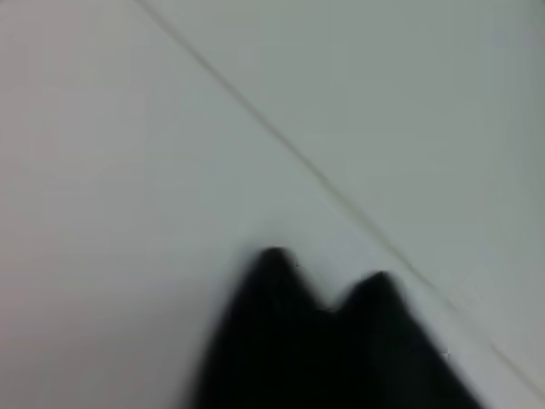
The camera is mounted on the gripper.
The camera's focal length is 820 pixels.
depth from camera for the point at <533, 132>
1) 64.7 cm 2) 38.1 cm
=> 1
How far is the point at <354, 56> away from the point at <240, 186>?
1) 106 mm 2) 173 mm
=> 2
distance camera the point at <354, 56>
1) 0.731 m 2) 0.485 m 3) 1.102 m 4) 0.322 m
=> 2
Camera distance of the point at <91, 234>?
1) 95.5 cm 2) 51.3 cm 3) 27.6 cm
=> 3
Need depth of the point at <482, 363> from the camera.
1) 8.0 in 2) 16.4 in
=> 2
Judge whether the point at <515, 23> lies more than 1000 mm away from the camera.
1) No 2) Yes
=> 1
